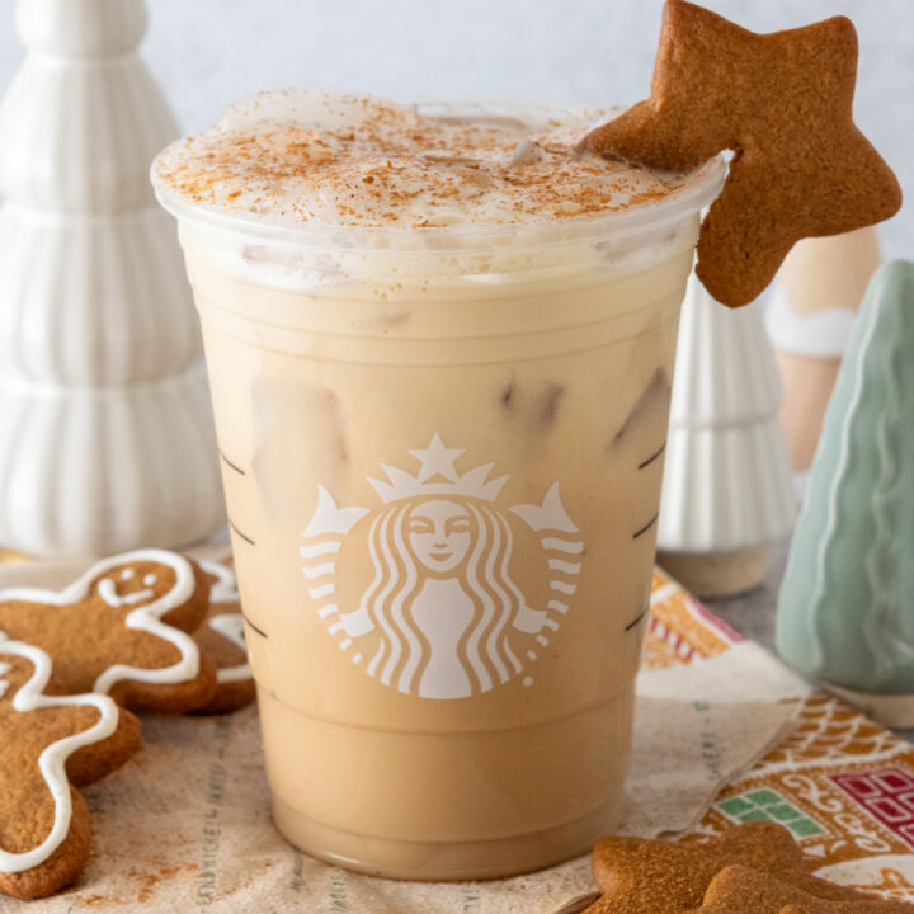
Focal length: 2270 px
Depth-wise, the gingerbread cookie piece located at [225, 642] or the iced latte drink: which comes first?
iced latte drink
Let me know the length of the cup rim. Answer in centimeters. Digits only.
8.9
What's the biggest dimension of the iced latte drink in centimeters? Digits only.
13.1
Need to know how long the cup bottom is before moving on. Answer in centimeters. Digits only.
6.0
